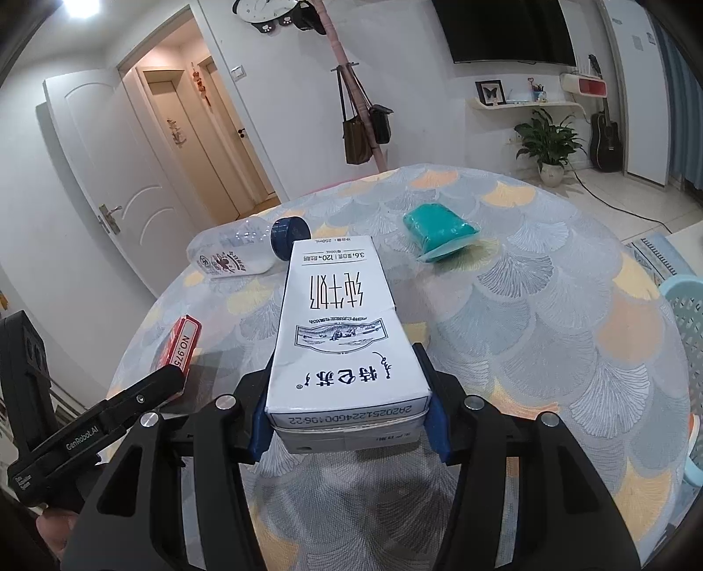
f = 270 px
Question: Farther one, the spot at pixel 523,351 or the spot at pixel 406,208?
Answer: The spot at pixel 406,208

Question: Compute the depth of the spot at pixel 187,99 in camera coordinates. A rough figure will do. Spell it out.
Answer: Two hundred seven centimetres

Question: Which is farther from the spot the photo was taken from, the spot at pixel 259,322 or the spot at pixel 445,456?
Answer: The spot at pixel 259,322

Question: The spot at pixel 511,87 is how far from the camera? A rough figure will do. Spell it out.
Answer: One hundred seventeen centimetres

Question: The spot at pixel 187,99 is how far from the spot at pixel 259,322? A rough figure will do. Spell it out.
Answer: Three hundred thirty-one centimetres

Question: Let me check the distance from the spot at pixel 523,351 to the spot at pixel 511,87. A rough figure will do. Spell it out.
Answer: One hundred ninety-three centimetres

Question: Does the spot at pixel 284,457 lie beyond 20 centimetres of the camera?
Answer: No

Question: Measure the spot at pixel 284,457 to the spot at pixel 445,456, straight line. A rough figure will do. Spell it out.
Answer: Ten centimetres

